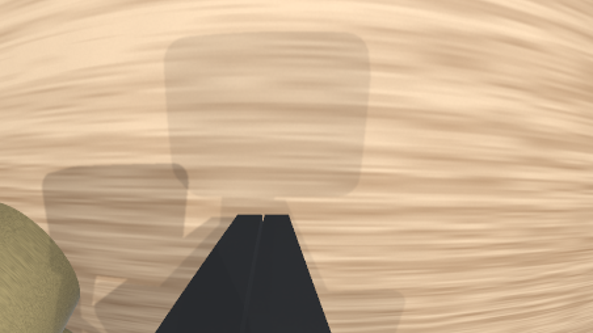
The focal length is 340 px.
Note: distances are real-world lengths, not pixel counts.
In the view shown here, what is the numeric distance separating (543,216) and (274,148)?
11.9 cm

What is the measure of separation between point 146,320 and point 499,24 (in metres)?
0.197

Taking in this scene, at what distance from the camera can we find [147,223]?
4.81 inches

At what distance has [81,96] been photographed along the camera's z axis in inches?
3.89

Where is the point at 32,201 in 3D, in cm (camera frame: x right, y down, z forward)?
(-11.6, 1.3, 11.8)

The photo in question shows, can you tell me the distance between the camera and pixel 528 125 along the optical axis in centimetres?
10.3

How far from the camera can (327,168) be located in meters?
0.112

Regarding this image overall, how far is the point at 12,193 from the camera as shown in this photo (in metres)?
0.116

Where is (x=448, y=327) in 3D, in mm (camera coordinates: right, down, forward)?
(80, 83, 154)

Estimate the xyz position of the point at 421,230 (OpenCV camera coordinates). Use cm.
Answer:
(4.8, 2.4, 12.4)

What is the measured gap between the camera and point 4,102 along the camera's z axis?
3.84 inches

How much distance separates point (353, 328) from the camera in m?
0.151

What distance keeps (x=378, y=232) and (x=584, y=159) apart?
0.097 meters

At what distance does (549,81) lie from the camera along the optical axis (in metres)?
0.096

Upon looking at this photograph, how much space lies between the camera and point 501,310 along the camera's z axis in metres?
0.150
